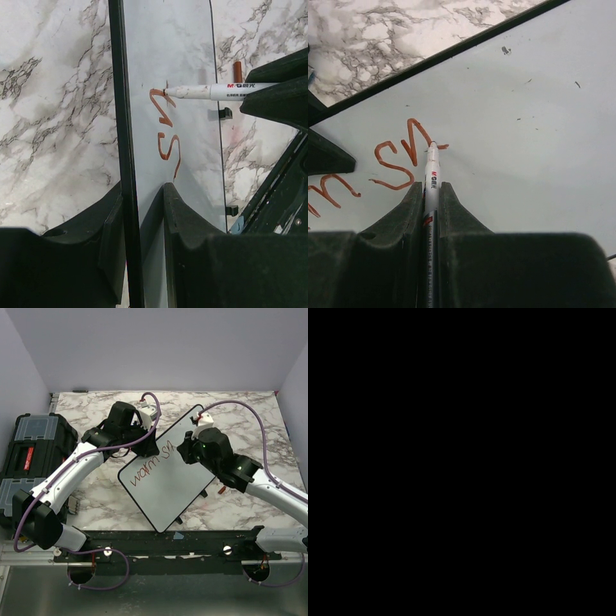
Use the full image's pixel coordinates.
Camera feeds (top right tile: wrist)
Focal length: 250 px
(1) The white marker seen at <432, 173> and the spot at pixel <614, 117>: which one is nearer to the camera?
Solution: The white marker seen at <432, 173>.
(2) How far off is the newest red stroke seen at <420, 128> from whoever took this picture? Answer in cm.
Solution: It's 18.1 centimeters away.
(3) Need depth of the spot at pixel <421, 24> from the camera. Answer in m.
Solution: It's about 0.471 meters away.
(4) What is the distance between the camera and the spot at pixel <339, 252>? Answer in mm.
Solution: The camera is 32 millimeters from the spot at pixel <339, 252>.
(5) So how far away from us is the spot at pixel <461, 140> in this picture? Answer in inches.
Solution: Somewhere near 7.6 inches.
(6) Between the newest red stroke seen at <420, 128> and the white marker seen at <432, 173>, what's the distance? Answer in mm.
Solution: Roughly 46 millimeters in a straight line.
